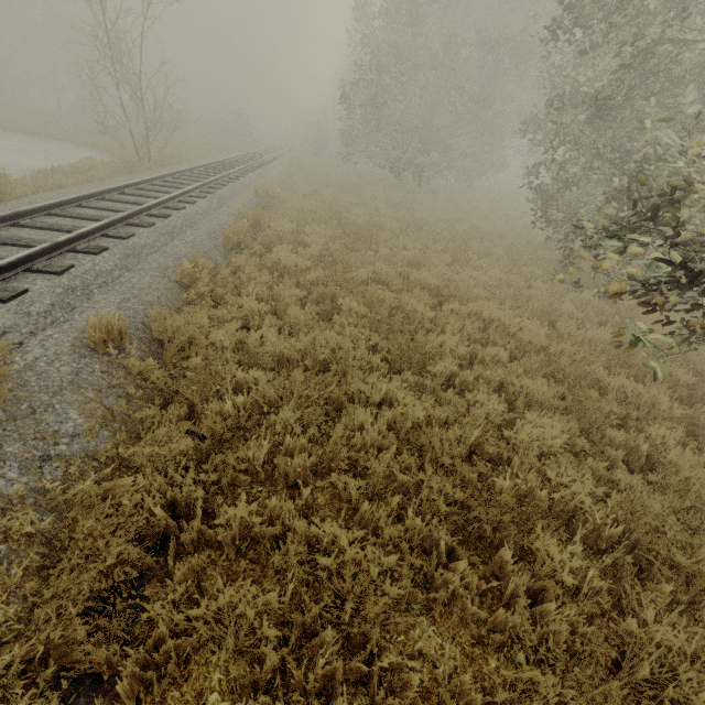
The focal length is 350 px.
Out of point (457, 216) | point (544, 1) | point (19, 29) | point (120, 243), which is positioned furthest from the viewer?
point (19, 29)

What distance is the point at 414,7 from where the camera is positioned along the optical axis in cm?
1875

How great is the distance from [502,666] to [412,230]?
12.8 meters

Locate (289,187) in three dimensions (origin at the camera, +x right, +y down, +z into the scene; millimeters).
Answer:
(-3128, -8132, 17406)

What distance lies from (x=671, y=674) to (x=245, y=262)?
25.3ft

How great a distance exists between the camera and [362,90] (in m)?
19.8

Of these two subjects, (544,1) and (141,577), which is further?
(544,1)

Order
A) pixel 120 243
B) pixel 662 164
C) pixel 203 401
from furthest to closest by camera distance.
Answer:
pixel 662 164, pixel 120 243, pixel 203 401

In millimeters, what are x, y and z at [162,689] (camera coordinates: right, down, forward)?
(-1169, 2070, 2168)

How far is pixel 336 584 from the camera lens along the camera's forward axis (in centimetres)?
265

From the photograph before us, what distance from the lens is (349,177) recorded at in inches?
969

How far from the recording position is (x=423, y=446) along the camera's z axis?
3850 millimetres

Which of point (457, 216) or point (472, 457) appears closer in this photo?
point (472, 457)

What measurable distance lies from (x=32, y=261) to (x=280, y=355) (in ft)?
13.0

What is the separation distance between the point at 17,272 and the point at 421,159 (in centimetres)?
2061

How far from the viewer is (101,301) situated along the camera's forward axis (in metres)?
5.01

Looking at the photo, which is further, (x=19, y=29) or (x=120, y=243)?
(x=19, y=29)

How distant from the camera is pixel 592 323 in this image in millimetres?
7559

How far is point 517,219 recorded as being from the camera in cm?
1838

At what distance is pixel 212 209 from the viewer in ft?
34.3

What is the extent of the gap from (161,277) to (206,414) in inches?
131

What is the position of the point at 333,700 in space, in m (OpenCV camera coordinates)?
(-0.12, 2.21, 2.24)

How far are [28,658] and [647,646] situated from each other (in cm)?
393
